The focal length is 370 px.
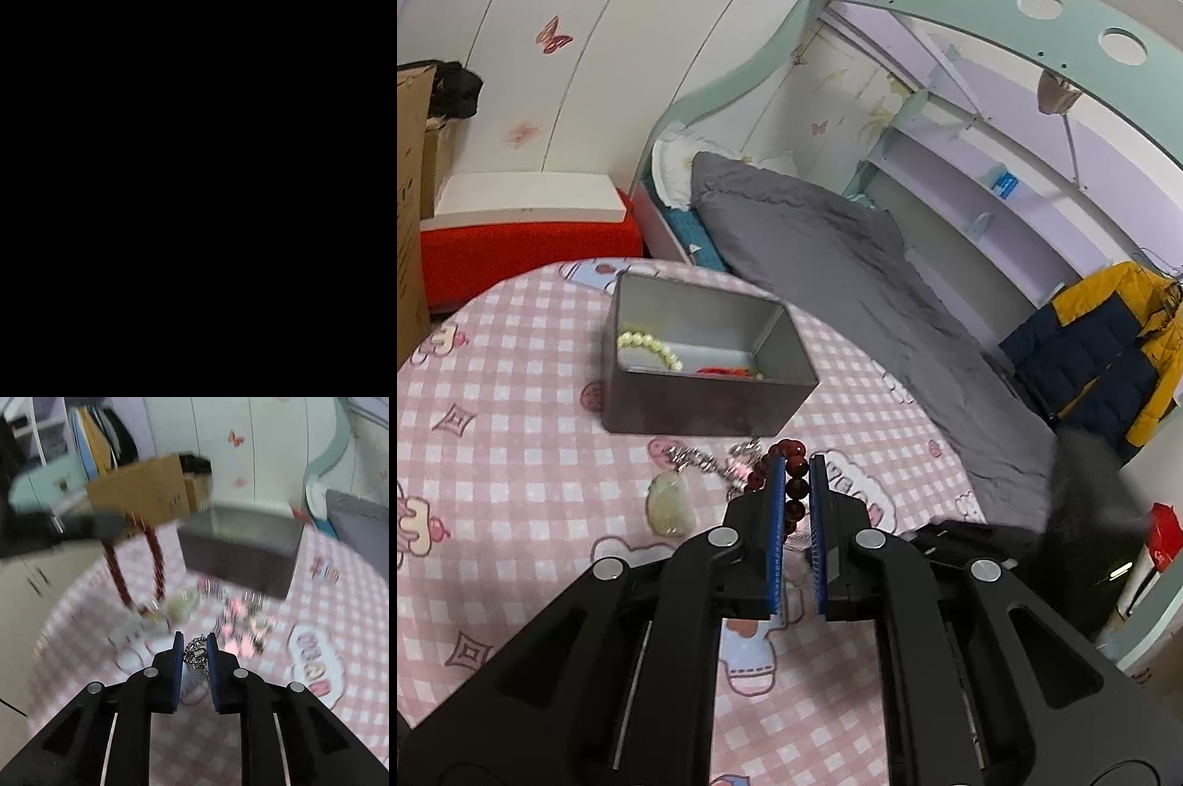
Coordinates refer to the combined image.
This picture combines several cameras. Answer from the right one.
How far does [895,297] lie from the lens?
1.19 m

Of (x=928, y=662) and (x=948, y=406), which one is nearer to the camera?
(x=928, y=662)

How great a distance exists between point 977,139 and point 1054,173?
416mm

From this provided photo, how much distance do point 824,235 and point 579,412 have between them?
1.19m

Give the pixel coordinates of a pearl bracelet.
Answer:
[650, 347]

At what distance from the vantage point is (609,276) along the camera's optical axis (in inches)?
12.44

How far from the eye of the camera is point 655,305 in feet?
0.88

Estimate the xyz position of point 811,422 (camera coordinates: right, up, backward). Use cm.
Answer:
(1.9, -2.6, -33.7)

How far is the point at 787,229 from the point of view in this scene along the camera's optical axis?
44.48 inches

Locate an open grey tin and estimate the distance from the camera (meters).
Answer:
[710, 412], 0.244 meters

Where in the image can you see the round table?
[492, 545]

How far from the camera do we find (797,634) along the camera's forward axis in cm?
20.2

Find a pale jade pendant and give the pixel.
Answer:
[671, 504]

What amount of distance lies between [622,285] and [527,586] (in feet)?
0.68

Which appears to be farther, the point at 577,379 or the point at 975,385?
the point at 975,385

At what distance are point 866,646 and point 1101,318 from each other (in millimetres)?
1328

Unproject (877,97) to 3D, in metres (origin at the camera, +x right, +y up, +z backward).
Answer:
(0.423, 1.422, -1.355)

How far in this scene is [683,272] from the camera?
14.76 inches

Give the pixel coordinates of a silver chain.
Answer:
(698, 460)

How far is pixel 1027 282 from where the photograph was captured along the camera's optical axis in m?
1.28

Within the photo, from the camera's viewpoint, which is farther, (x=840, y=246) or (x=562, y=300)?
(x=840, y=246)

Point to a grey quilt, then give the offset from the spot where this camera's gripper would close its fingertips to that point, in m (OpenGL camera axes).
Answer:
(856, 267), offset (0.219, 0.452, -1.066)

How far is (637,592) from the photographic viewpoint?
2.57 inches
